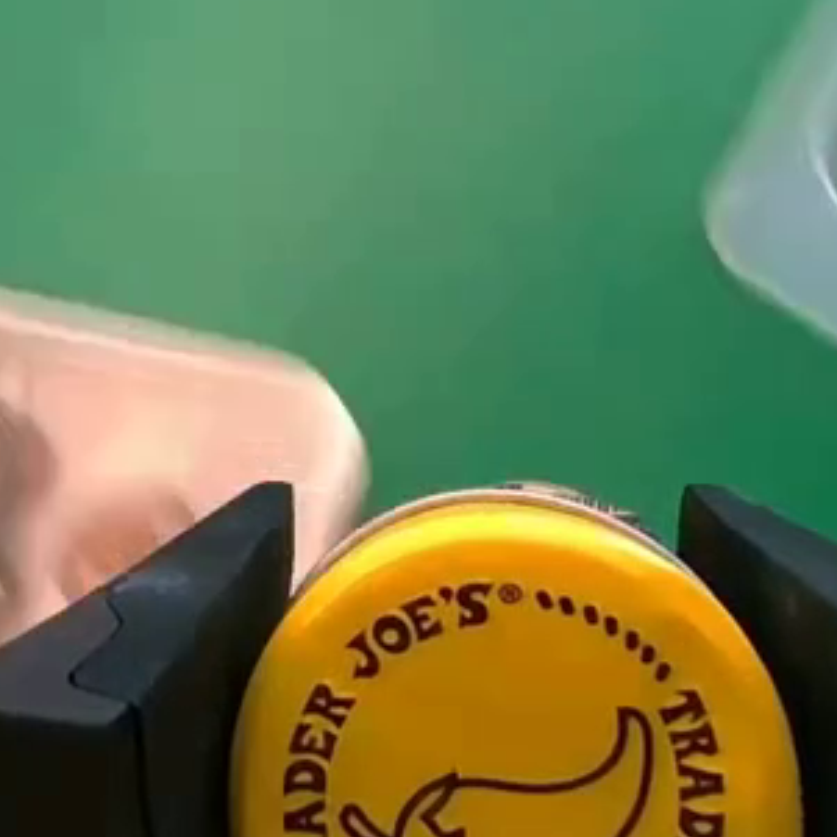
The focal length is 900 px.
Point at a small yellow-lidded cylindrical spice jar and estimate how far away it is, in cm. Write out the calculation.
Pixel: (510, 693)
Edge pixels: (254, 672), (768, 672)
Size in pixels = 768 - 254 = 514 px
Real size ~ 4.2 cm
Distance from the camera = focal length * real size / size in pixels = 900 * 4.2 / 514 = 7.4 cm
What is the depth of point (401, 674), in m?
0.073
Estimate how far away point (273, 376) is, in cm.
30.7
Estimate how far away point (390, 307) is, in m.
0.317
